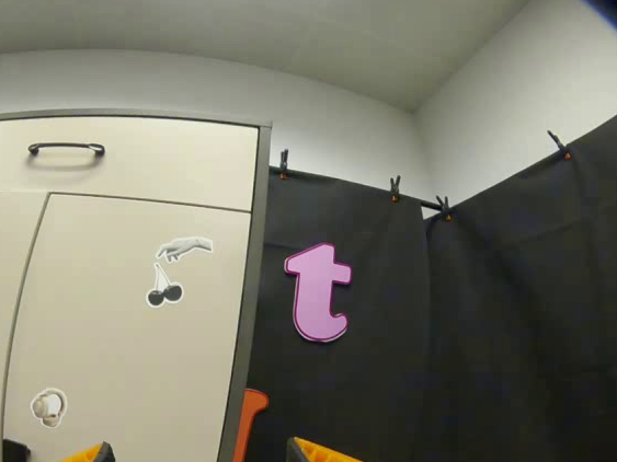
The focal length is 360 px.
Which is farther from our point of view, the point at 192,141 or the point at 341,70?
the point at 341,70

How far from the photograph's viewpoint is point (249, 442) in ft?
2.091

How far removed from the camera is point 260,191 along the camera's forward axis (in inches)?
16.98

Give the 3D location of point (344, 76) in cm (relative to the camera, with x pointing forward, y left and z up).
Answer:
(181.0, -27.2, 99.1)

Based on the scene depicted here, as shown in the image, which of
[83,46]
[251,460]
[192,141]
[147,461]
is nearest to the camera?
[147,461]

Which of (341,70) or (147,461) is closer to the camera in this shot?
(147,461)

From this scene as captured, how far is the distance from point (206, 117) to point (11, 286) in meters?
0.374

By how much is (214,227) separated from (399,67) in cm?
177.4

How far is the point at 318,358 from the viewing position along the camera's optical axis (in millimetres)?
784

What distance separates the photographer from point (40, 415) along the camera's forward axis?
0.232m

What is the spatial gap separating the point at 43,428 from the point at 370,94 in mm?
2169

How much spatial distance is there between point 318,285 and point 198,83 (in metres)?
1.346

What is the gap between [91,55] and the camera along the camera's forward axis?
141.4 cm

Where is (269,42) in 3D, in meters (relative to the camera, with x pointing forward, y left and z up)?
(1.587, 0.108, 1.130)

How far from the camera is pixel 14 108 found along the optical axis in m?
1.148

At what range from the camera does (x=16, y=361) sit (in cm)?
24.7

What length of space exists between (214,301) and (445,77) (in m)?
1.934

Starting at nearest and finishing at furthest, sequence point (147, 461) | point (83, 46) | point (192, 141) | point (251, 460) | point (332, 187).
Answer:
1. point (147, 461)
2. point (192, 141)
3. point (251, 460)
4. point (332, 187)
5. point (83, 46)

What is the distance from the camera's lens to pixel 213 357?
0.328 m

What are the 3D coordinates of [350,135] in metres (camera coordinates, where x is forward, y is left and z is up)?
(1.754, -0.241, 0.560)

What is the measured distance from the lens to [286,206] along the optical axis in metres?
0.930

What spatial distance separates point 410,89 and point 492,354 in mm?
1659

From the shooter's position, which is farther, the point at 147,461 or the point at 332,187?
the point at 332,187
